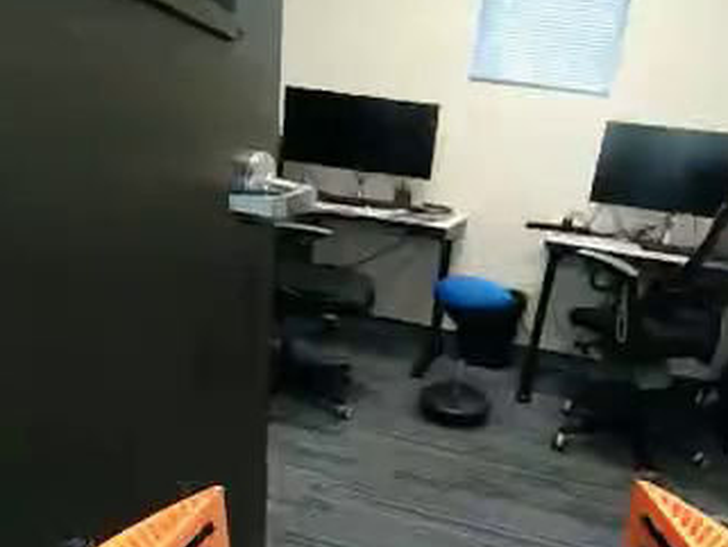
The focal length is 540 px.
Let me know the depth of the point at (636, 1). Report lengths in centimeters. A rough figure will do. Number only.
267

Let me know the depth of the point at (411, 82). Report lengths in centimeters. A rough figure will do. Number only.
310

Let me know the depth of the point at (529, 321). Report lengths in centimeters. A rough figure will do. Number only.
308

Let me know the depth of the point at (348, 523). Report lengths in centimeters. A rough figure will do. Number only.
155

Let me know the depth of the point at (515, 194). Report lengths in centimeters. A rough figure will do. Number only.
299

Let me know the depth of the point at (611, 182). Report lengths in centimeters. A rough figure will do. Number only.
256

